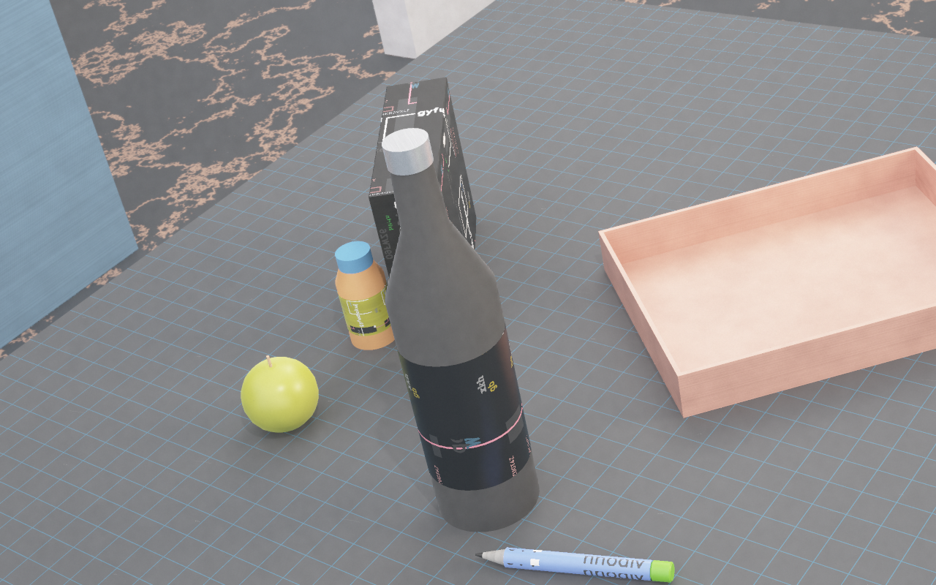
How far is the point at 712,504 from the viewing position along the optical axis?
1.075 m

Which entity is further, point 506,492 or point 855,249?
point 855,249

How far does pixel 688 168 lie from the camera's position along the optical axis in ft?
4.800

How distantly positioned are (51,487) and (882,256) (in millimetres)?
710

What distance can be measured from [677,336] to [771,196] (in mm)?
180

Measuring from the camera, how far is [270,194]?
157.5cm

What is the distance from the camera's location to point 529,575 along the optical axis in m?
1.051

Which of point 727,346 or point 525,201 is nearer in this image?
point 727,346

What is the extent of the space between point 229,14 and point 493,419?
3.327 metres

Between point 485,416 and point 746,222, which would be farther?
point 746,222

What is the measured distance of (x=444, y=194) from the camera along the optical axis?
1257 millimetres

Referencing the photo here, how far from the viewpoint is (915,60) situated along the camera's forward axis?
155.8 centimetres

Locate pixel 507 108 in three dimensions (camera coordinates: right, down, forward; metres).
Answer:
(0.043, -0.197, 1.636)

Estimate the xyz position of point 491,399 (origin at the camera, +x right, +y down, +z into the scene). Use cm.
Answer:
(1.6, 7.3, 103.7)

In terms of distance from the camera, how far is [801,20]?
3516mm

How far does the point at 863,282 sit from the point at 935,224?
103 mm

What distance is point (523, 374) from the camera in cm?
124.1
